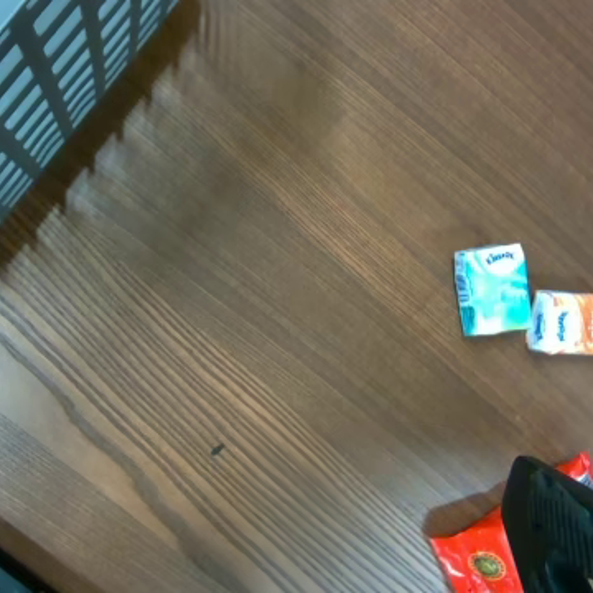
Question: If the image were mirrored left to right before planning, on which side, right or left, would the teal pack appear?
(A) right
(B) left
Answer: B

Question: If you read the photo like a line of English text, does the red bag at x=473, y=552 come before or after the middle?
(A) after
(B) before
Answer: A

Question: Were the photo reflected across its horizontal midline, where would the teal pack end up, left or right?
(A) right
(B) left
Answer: A

